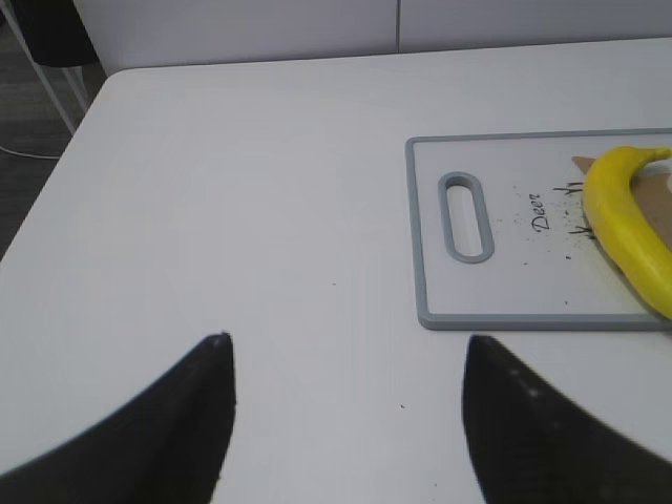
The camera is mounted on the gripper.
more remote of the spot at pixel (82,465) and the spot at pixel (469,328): The spot at pixel (469,328)
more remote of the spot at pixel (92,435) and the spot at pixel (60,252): The spot at pixel (60,252)
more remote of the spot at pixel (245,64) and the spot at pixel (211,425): The spot at pixel (245,64)
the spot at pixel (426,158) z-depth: 0.52 m
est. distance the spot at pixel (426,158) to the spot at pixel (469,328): 0.20 m
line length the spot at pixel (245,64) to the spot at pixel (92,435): 0.66 m
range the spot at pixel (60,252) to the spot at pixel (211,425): 0.44 m
